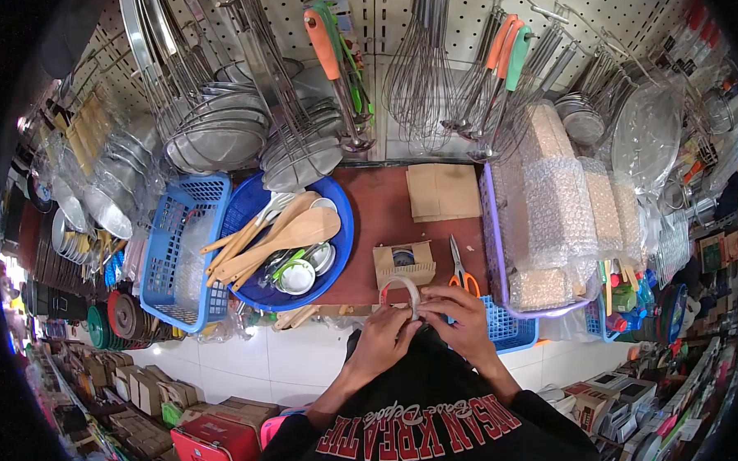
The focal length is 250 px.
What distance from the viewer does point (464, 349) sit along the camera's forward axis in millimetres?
315

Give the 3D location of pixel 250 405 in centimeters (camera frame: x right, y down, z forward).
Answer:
(-73.7, 105.8, 114.7)

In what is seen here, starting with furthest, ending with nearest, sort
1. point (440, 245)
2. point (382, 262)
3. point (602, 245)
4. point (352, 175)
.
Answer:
point (352, 175) → point (440, 245) → point (382, 262) → point (602, 245)

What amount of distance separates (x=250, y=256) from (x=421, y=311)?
385mm

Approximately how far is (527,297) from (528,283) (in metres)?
0.030

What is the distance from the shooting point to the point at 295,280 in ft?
1.893

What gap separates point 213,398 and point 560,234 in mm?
1973

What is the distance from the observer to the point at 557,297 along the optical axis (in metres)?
0.439

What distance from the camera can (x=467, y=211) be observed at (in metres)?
0.666

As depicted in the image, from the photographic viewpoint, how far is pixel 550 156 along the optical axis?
0.342 metres

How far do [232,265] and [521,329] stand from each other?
1106 millimetres

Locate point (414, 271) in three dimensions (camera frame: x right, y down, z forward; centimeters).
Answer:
(9.9, 9.1, 54.7)

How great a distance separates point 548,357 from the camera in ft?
3.793

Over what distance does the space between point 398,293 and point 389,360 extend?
0.147m

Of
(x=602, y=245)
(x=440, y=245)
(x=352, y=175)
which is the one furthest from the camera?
(x=352, y=175)

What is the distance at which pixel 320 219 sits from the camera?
0.594 m

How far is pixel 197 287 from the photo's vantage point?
607 millimetres

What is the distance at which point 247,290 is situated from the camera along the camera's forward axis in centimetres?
57.5

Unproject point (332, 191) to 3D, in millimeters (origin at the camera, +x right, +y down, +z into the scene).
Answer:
(-87, -91, 587)

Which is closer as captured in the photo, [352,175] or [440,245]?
[440,245]

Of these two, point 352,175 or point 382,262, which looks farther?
point 352,175

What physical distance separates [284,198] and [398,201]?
308mm

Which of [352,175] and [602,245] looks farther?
[352,175]
